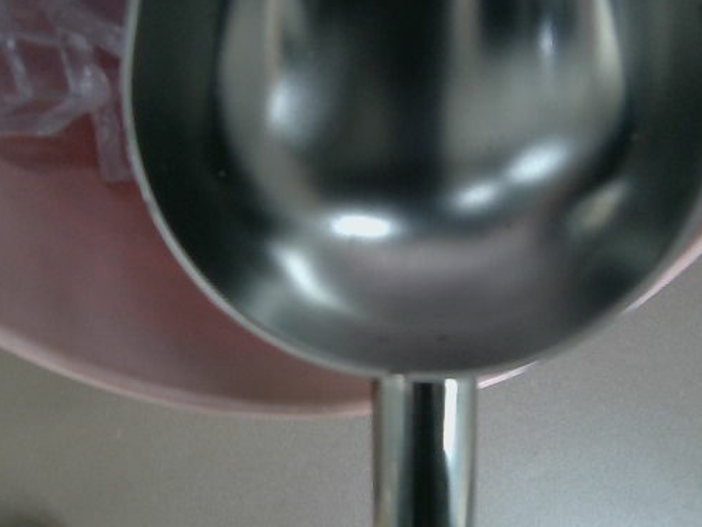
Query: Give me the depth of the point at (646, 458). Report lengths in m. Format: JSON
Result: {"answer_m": 0.280}
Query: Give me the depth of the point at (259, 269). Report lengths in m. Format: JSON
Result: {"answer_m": 0.125}
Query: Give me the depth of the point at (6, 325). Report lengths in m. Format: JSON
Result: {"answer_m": 0.112}
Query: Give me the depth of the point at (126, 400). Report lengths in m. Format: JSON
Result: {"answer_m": 0.225}
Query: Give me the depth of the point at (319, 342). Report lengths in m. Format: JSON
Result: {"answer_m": 0.118}
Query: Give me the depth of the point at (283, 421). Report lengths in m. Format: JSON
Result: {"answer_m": 0.240}
